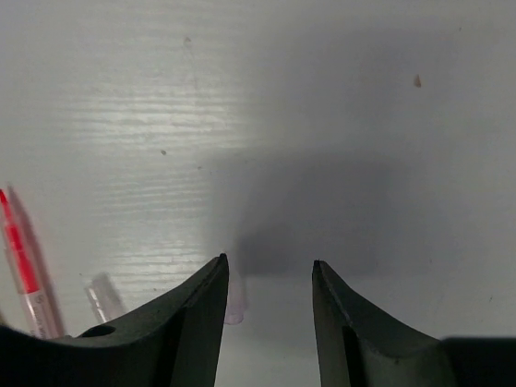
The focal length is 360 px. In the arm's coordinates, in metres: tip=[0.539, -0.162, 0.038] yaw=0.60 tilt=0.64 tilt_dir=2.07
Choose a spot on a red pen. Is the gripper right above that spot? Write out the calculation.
Red pen: pixel (41, 316)
Going straight down, the gripper lands at: (269, 254)
Offset right in the picture ~ -0.105 m
Offset up in the picture ~ -0.029 m
Picture right, in the arm's axes = (cos(yaw), sin(yaw)) = (cos(0.60), sin(0.60)) = (0.825, 0.565)
Picture up, in the arm's axes = (-sin(yaw), cos(yaw)) = (-0.565, 0.825)
Move = offset right * picture right + offset up * picture up = -0.105 * (0.825, 0.565) + (-0.029) * (-0.565, 0.825) = (-0.070, -0.083) m
Goal = tip + move = (0.539, -0.162) + (-0.070, -0.083) = (0.469, -0.245) m
Distance to move = sqrt((-0.070)**2 + (-0.083)**2) = 0.109 m
Lined up (within 0.02 m)? 0.109 >= 0.02, so no
